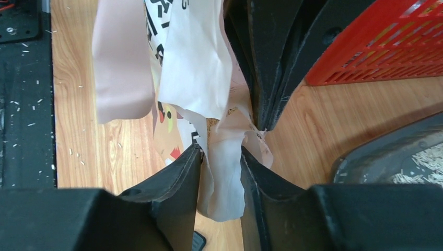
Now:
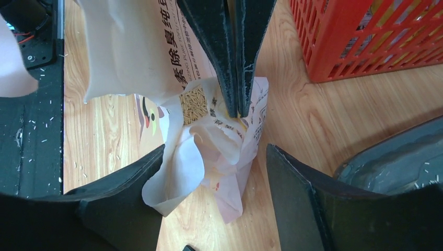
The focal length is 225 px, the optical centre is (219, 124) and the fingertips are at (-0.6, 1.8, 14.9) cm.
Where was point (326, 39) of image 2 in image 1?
[338, 50]
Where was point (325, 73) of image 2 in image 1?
[323, 78]
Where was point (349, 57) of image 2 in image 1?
[348, 67]
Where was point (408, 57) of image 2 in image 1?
[389, 71]
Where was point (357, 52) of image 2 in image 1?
[356, 64]
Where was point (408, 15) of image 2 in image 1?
[404, 40]
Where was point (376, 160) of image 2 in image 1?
[368, 156]
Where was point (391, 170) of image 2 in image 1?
[380, 164]
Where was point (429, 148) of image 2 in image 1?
[407, 147]
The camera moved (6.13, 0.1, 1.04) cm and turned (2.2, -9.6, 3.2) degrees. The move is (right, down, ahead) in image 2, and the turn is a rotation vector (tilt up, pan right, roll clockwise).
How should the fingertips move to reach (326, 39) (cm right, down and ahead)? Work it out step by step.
In image 1: (338, 50)
Lens distortion: small
Without the rotation = (338, 50) rotated by (-2.2, 9.6, -3.2) degrees = (385, 44)
Parallax in x = 385 - 326 = 59 px
Pixels from centre = 385 - 219 = 166 px
Depth = (focal length * move right - pixels from centre * move ahead) / parallax = (225 * 6.13 - 166 * 1.04) / 59 = (1379.25 - 172.64) / 59 = 1206.61 / 59 = 20.5 cm
Right of the camera ≈ 9.9 cm
Down from the camera ≈ -7.8 cm
Offset = (right, down, depth) - fingertips = (9.9, -7.8, 20.5) - (-0.6, 1.8, 14.9) = (10.5, -9.6, 5.6) cm
Is that point where the fingertips would close? no
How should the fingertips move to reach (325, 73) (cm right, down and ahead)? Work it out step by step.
In image 1: (323, 78)
Lens distortion: small
Without the rotation = (323, 78) rotated by (-2.2, 9.6, -3.2) degrees = (369, 76)
Parallax in x = 369 - 325 = 44 px
Pixels from centre = 369 - 219 = 150 px
Depth = (focal length * move right - pixels from centre * move ahead) / parallax = (225 * 6.13 - 150 * 1.04) / 44 = (1379.25 - 156) / 44 = 1223.25 / 44 = 27.8 cm
Right of the camera ≈ 13.2 cm
Down from the camera ≈ -6.3 cm
Offset = (right, down, depth) - fingertips = (13.2, -6.3, 27.8) - (-0.6, 1.8, 14.9) = (13.8, -8.1, 12.9) cm
Is that point where the fingertips would close? no
